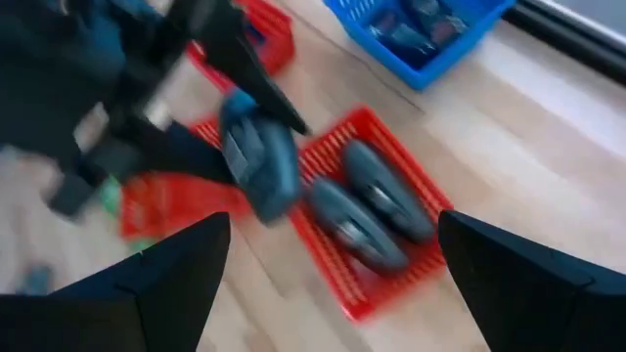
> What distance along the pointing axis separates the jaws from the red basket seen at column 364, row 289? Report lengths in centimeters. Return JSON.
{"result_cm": 14.0}
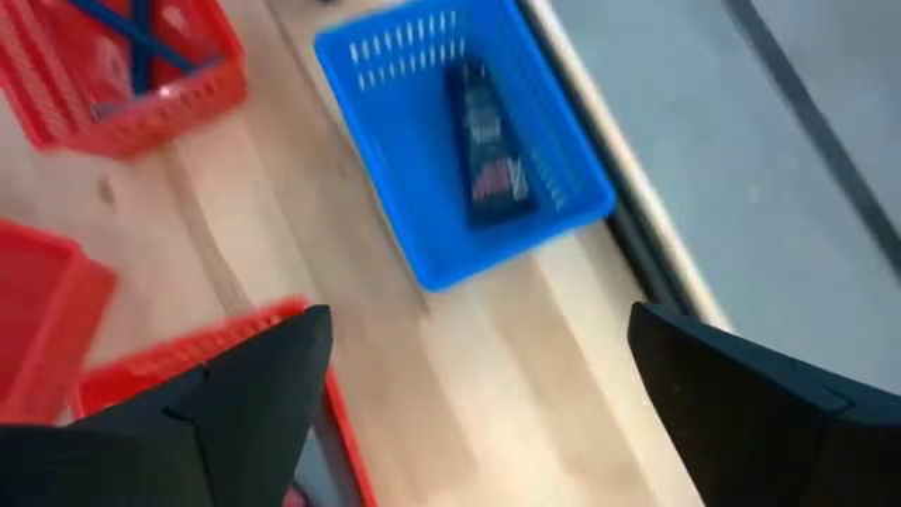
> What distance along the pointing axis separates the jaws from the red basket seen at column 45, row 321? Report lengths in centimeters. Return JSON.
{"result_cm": 9.2}
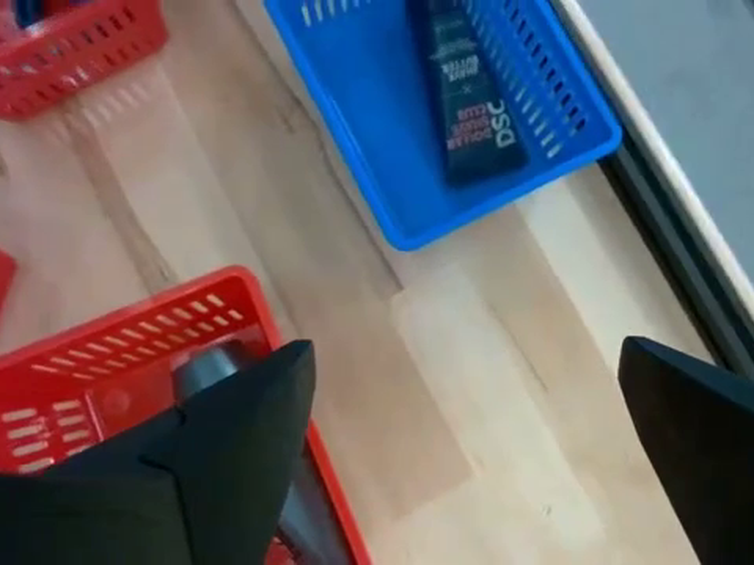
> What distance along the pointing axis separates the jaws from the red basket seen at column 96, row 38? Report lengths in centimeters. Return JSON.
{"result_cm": 15.3}
